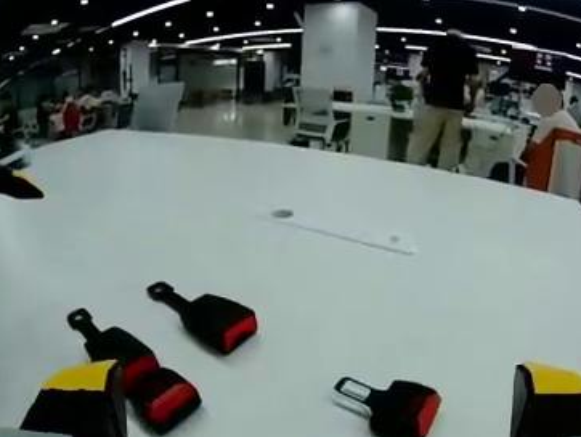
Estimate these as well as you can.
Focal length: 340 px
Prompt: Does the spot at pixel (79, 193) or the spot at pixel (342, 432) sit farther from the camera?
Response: The spot at pixel (79, 193)

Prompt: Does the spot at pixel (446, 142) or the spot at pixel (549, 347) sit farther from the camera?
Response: The spot at pixel (446, 142)

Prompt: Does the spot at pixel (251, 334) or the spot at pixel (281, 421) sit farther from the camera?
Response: The spot at pixel (251, 334)

